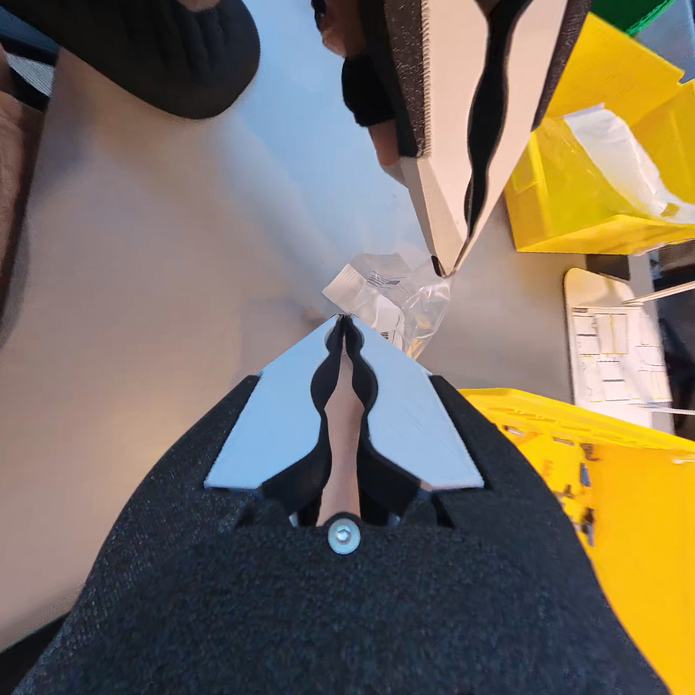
the surface at column 565, row 82 distance from viewpoint	35.0 cm
measured depth of the surface at column 491, row 404	20.9 cm
the surface at column 232, row 76/the surface at column 196, row 0 farther from lens	The surface at column 232, row 76
the surface at column 192, row 92 range from camera	21.2 cm
the surface at column 192, row 92 / the surface at column 118, row 411 distance	23.0 cm
distance from the surface at column 565, row 82 to the surface at column 232, row 76	38.7 cm
the surface at column 32, row 310 z distance from camera	17.5 cm
